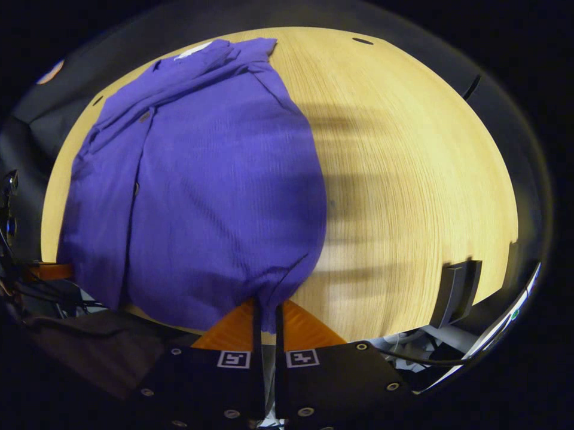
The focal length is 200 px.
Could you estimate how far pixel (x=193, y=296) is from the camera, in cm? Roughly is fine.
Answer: 14 centimetres
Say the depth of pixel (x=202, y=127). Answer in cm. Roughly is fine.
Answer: 16 centimetres
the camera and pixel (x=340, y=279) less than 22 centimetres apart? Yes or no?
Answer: Yes
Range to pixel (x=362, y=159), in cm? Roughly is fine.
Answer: 15 centimetres
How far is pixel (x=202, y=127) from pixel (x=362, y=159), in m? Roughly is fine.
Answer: 0.16 metres
